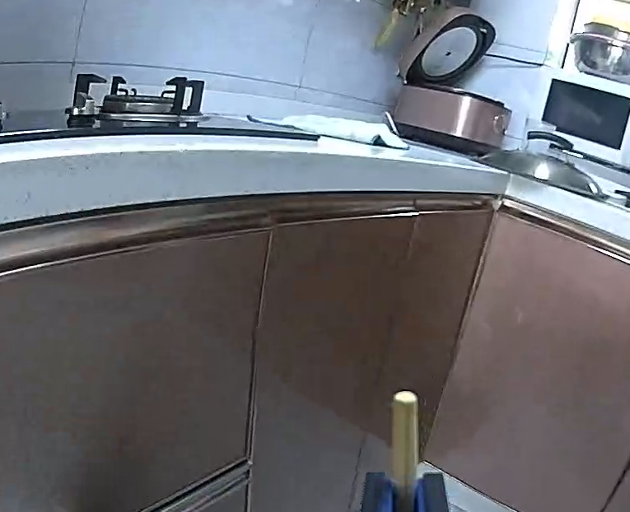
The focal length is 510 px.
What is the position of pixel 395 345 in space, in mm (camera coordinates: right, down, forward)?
(134, 148, 826)

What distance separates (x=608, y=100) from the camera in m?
1.215

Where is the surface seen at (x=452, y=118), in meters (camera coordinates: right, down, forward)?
(0.352, -0.378, 1.291)

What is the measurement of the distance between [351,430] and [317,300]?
0.305 m

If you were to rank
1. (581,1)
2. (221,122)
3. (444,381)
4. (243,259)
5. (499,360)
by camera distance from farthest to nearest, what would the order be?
(581,1), (444,381), (499,360), (221,122), (243,259)

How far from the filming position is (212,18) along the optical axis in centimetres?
98.0

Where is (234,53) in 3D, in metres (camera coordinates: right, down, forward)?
(-0.190, -0.452, 1.052)

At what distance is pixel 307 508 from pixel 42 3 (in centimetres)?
99.1

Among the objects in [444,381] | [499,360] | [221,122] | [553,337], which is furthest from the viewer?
[444,381]

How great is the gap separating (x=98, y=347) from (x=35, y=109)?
0.606 metres

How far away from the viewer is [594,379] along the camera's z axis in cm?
84.7

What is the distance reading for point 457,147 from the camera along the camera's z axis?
130.5 cm

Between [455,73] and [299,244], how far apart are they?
1.153 m

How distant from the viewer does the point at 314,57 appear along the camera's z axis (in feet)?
4.024

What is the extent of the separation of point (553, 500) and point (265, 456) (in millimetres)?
698

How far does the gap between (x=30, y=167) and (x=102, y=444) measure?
26.1 centimetres

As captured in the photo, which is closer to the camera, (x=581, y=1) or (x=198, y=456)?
(x=198, y=456)

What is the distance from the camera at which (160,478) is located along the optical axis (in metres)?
0.493

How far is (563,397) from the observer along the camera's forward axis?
2.928ft

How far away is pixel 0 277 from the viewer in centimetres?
31.2

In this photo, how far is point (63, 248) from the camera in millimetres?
348

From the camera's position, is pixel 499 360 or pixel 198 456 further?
pixel 499 360

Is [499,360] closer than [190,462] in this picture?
No
